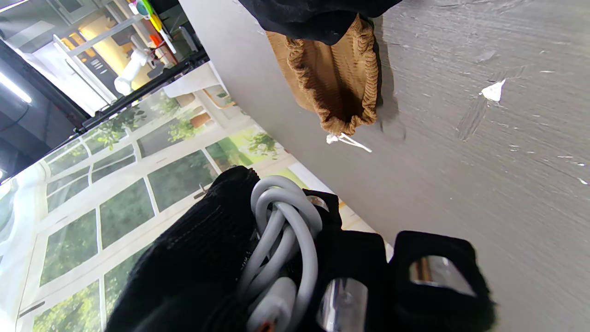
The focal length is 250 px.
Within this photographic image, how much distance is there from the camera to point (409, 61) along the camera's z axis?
215 millimetres

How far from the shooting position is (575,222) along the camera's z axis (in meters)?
0.17

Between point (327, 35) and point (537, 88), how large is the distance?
13.1 centimetres

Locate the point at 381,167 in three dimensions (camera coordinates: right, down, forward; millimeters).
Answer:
(134, -13, 360)

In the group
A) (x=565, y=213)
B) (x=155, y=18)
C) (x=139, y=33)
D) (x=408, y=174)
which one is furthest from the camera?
(x=139, y=33)

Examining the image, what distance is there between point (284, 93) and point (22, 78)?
12.912ft

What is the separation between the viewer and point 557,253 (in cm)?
20.2

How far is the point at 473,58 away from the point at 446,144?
8.4cm

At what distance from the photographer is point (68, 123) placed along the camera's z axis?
3.27m

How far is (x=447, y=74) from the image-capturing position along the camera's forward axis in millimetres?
192

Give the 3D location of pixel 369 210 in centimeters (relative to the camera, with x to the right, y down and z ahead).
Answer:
(16.3, 6.9, 50.8)

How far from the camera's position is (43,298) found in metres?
0.58

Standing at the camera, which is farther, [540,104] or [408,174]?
[408,174]

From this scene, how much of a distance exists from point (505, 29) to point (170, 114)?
3.439 ft

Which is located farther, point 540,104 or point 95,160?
point 95,160

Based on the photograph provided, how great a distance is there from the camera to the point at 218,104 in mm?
963

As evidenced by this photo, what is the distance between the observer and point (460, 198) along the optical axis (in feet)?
0.86

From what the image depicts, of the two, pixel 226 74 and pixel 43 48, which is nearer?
pixel 226 74

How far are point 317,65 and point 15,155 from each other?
392.1 cm

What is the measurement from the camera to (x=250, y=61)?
1.848ft

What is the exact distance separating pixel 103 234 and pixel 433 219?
0.76m

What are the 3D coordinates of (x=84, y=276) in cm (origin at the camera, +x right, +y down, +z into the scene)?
(-48.3, 23.7, 59.0)

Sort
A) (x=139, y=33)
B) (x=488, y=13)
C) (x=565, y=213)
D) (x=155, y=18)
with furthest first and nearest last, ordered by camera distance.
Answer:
(x=139, y=33) > (x=155, y=18) > (x=565, y=213) > (x=488, y=13)
